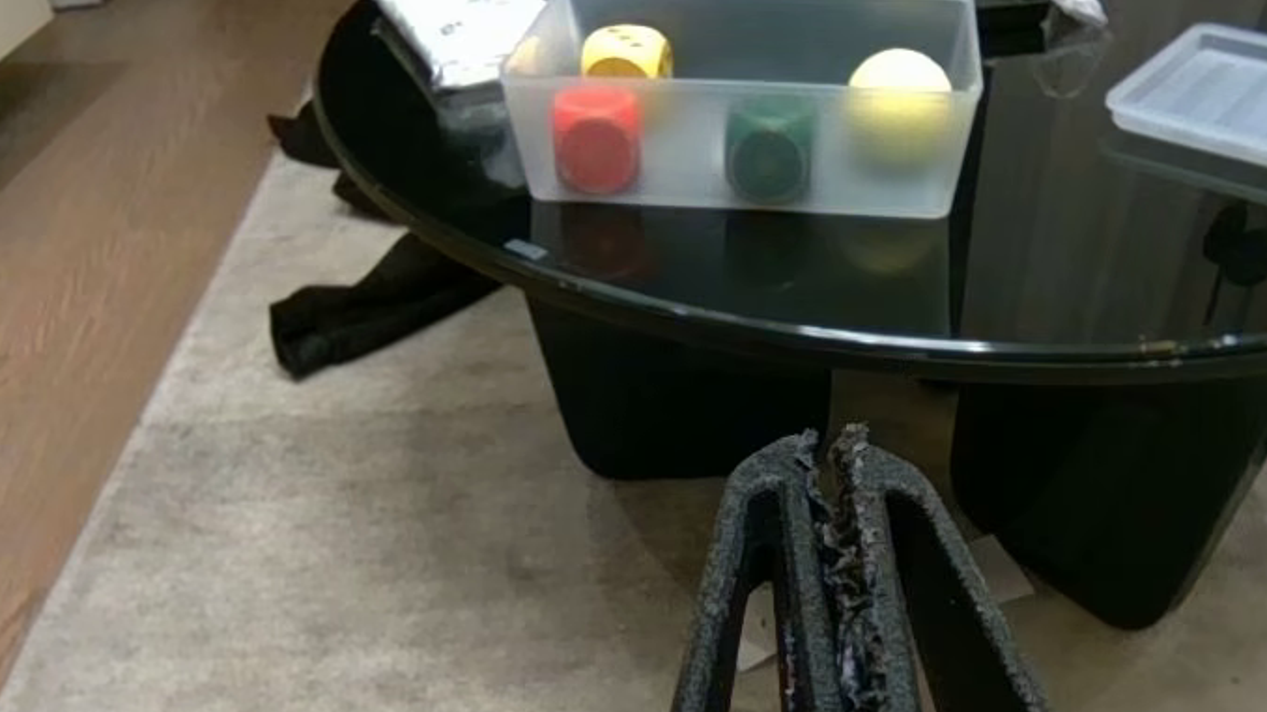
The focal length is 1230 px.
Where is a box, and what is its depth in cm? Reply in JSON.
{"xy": [750, 133], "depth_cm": 65.6}
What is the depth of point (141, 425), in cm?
124.7
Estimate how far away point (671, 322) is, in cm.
61.4
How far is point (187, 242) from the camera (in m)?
1.545
